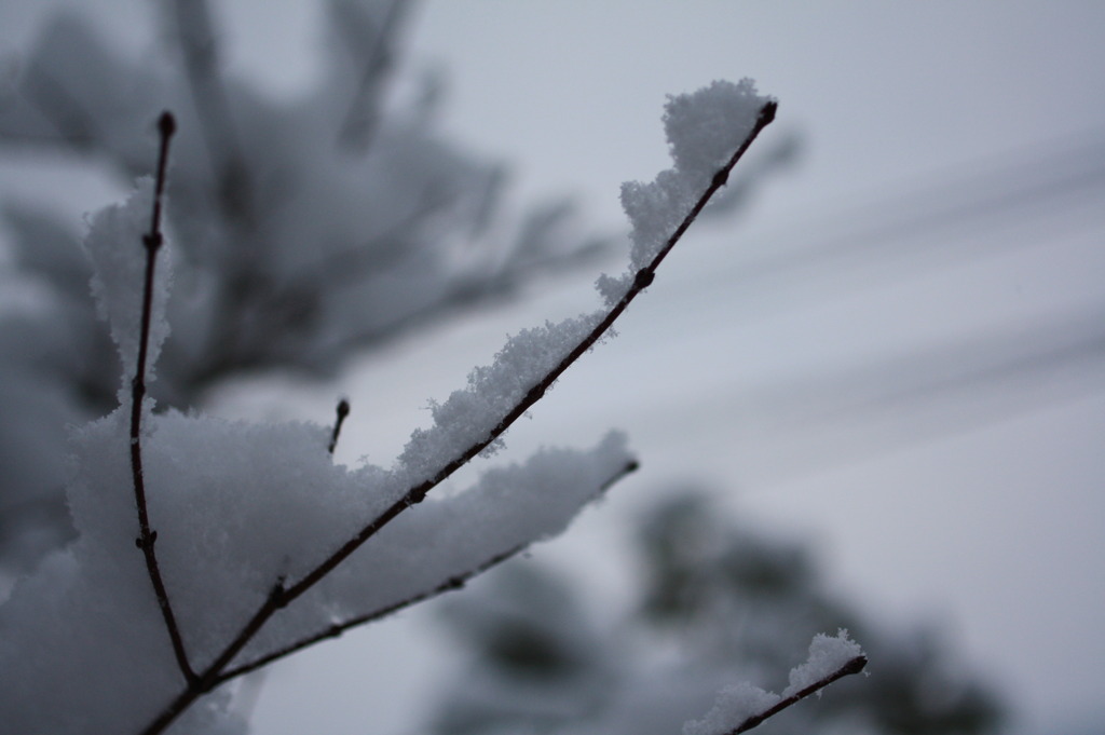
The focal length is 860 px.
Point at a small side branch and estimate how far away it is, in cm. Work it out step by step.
Position in the image: (139, 395)
Edge pixels: (162, 117), (188, 678)
Size in the image = √((188 − 162)² + (678 − 117)²) = 562 px
True size ≈ 12.0 cm
Distance from the camera = focal length × true size / size in the image = 860 × 12.0 / 562 = 18.4 cm
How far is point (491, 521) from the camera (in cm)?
25.2
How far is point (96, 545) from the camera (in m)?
0.219
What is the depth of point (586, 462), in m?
0.261
